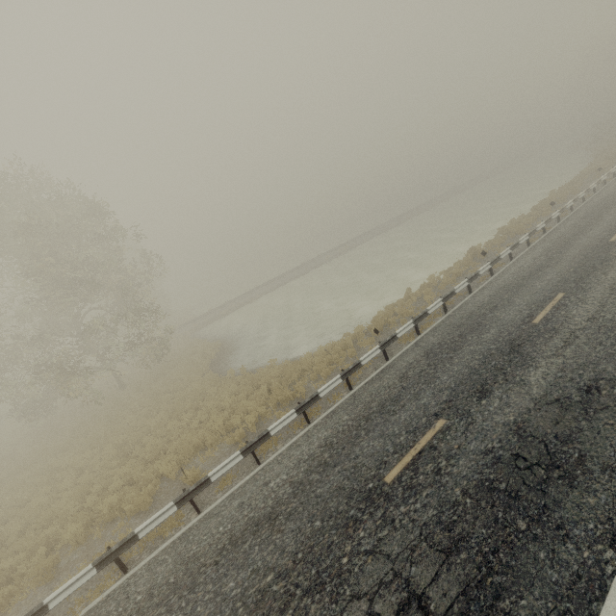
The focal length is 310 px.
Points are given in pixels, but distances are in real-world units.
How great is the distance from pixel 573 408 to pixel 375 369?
6157 mm

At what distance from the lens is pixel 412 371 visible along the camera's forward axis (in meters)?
10.5

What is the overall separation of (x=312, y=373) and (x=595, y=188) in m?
24.3

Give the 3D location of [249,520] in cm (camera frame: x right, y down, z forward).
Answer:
(-142, 518, 752)

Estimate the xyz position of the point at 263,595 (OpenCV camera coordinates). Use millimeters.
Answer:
(-835, 5360, 5746)

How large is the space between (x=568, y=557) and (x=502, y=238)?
2011 centimetres

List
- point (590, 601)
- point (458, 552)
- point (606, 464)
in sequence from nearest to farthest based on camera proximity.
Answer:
1. point (590, 601)
2. point (458, 552)
3. point (606, 464)

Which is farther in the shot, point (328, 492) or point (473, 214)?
point (473, 214)

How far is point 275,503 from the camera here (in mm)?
7645

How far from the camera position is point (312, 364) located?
47.3 ft

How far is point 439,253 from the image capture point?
1037 inches

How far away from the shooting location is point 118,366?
108 feet

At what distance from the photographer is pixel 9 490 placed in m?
15.4

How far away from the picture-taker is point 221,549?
23.2 feet

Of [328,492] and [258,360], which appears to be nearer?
[328,492]

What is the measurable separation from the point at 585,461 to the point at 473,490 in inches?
81.6

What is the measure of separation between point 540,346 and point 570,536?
18.3ft

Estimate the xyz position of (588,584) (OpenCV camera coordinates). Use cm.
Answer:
(388, 383, 426)

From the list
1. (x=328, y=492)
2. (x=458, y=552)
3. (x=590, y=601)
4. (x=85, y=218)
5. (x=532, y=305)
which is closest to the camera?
(x=590, y=601)

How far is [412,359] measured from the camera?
36.9 ft

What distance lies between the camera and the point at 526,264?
15.0 m

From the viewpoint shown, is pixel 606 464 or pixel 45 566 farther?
pixel 45 566
